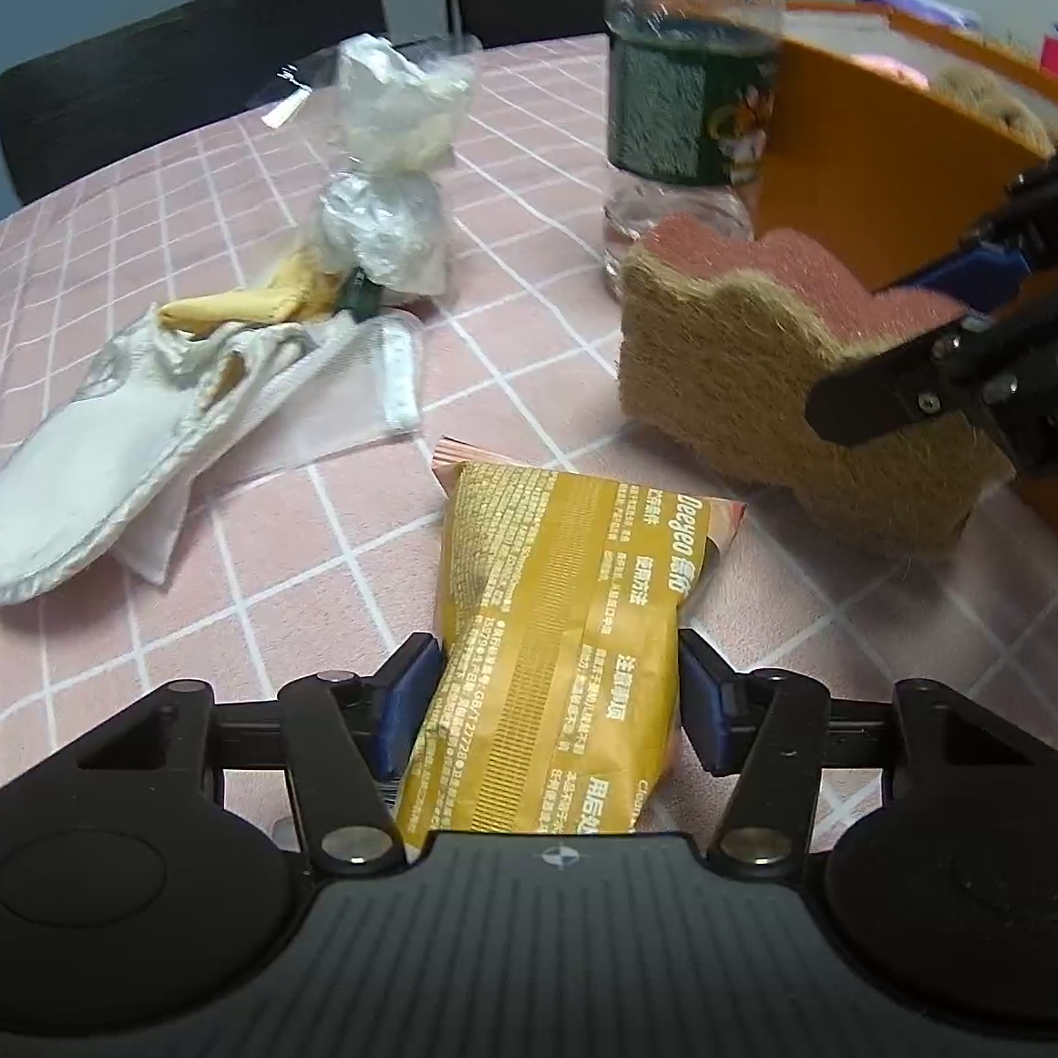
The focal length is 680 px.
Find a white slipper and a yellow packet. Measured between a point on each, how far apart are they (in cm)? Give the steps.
White slipper: pixel (91, 469), depth ≈ 19.5 cm
Yellow packet: pixel (574, 604), depth ≈ 13.0 cm
Gap in the image plane ≈ 16.7 cm
Depth gap = 19.5 − 13.0 = 6.5 cm
Total distance = √(gap in the image plane² + depth gap²) = √(16.7² + 6.5²) = 17.9 cm
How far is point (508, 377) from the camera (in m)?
0.246
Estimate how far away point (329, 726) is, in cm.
8.0
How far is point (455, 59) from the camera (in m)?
0.214
